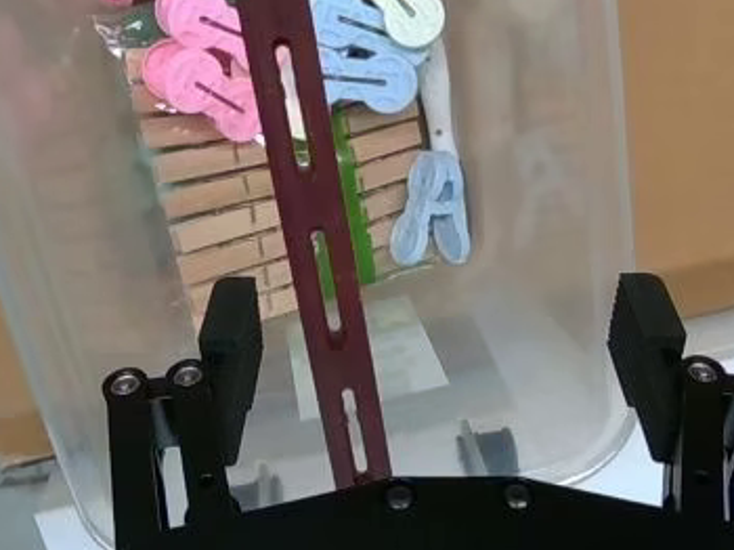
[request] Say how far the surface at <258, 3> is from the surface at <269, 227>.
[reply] 172 millimeters
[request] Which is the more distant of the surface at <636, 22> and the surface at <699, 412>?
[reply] the surface at <636, 22>
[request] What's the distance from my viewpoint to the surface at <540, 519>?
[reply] 121 millimeters
